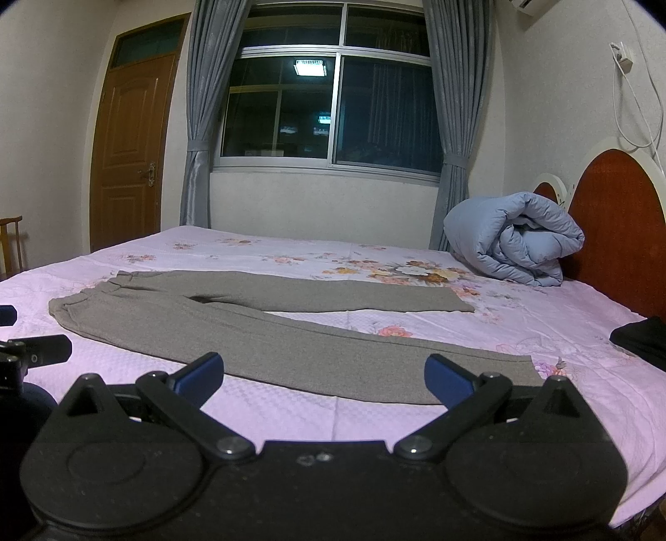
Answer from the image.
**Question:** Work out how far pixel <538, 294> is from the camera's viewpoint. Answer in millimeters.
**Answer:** 896 millimeters

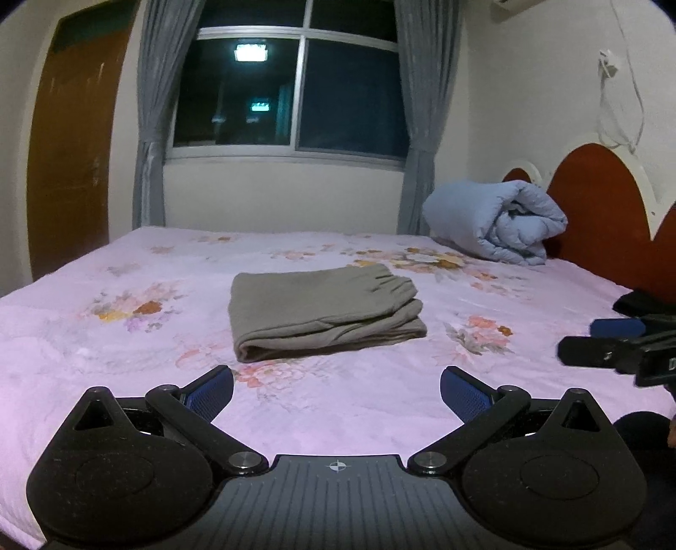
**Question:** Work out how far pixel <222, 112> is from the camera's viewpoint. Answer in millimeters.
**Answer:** 1715 millimeters

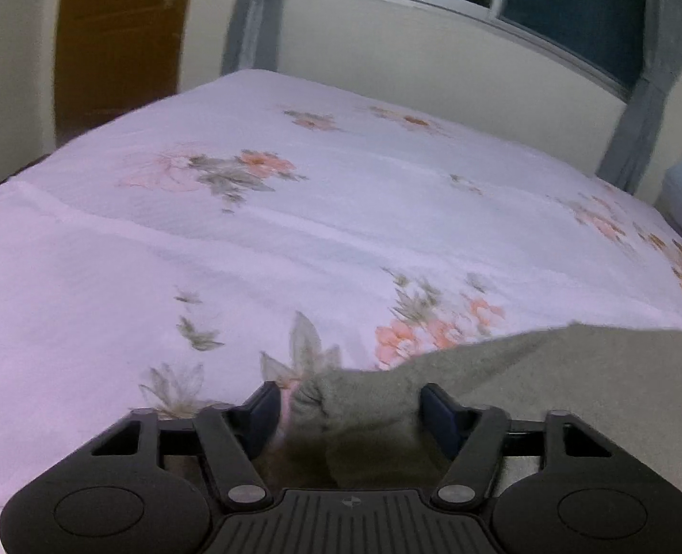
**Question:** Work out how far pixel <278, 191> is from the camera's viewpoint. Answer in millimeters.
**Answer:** 289 millimeters

